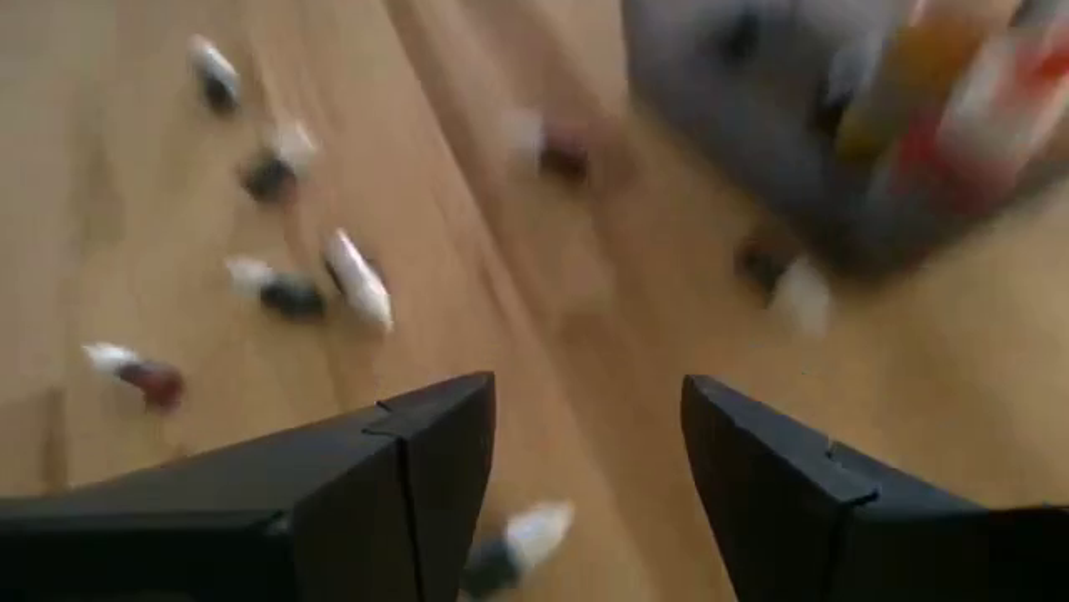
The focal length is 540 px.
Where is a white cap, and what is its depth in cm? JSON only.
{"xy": [537, 529], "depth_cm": 21.8}
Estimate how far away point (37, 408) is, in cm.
26.0
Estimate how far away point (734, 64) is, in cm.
30.5
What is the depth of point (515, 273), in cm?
26.7
